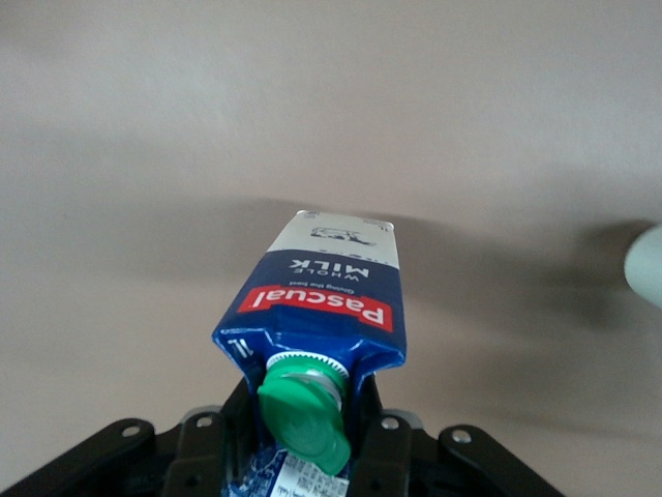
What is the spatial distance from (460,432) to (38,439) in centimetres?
63.3

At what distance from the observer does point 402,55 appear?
1.217 ft

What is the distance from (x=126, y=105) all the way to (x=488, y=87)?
1.173 feet

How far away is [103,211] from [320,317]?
1.302 feet

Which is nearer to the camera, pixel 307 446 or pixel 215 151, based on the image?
pixel 307 446

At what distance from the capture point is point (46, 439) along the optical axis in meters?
0.53

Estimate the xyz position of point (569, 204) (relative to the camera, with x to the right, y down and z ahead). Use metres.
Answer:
(0.232, -0.048, 0.392)

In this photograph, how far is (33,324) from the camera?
485 millimetres

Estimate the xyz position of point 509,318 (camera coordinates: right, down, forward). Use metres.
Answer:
(0.188, 0.070, 0.428)

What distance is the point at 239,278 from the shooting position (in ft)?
1.46

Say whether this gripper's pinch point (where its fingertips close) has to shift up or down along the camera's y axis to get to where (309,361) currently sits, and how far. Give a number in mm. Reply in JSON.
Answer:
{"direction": "up", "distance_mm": 28}

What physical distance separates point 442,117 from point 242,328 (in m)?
0.32

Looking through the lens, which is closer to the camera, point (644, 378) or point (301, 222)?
point (301, 222)

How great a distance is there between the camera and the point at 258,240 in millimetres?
431

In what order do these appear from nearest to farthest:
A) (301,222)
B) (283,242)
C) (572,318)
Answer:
(283,242), (301,222), (572,318)

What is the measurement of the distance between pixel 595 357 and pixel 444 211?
0.23 m

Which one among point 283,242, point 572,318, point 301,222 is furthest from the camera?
point 572,318

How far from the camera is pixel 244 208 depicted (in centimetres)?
42.3

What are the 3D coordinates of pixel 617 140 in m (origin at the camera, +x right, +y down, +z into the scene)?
(0.266, -0.106, 0.373)

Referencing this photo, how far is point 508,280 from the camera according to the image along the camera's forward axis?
41.7 centimetres

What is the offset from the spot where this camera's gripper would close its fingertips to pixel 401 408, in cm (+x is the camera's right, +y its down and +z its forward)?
(9.0, 12.0, 30.4)

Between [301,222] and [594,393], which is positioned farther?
[594,393]

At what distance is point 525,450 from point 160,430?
450 millimetres

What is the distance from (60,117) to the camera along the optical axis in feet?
1.36

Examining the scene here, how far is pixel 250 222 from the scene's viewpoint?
1.398 ft

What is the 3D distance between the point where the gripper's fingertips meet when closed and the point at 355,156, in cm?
28.5

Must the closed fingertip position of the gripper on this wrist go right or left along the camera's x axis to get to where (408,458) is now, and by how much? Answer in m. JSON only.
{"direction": "right", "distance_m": 0.029}
